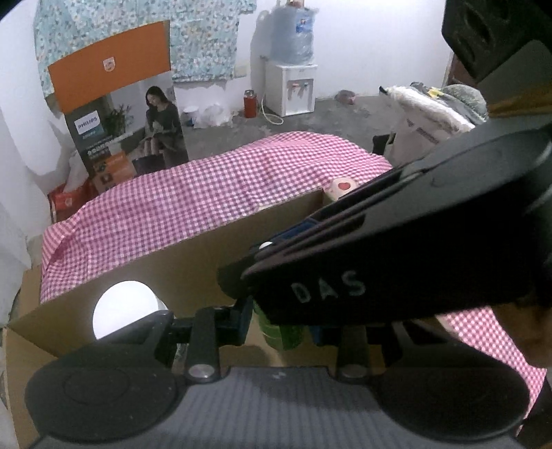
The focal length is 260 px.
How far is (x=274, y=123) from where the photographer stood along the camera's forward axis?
1.527 meters

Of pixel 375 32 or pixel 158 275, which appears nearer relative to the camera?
pixel 158 275

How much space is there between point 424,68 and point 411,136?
222.6 cm

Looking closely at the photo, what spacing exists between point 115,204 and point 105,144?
723 millimetres

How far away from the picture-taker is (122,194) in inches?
12.89

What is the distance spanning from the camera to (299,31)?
3.752 feet

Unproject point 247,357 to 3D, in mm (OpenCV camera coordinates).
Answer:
(-26, 102, 226)

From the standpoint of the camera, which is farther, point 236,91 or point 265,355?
point 236,91

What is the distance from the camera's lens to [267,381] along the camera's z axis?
60 mm

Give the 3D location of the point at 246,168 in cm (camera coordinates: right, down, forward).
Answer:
(-4.4, -11.2, 37.4)

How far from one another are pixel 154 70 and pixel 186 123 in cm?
82.4

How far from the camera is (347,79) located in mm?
1728

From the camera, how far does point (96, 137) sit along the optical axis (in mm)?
760

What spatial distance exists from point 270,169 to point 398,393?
0.360 meters

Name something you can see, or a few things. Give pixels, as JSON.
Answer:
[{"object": "water dispenser", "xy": [293, 69]}]

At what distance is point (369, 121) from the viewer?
1.594 meters

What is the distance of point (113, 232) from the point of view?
1.029 ft

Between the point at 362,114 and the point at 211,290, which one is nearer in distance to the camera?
the point at 211,290
